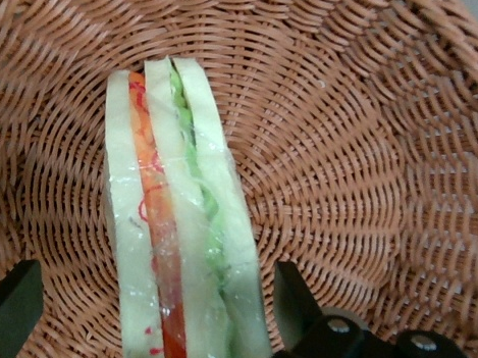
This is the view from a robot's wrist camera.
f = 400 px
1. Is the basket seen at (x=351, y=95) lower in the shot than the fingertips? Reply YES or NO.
NO
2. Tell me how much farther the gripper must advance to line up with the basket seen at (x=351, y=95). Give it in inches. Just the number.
2.3
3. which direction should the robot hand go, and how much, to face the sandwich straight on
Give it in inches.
right by 0.2 and up by 0.8
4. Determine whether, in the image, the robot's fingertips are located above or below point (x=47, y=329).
above
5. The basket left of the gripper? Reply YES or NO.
NO
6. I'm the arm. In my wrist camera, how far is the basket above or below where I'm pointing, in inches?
up by 2.7
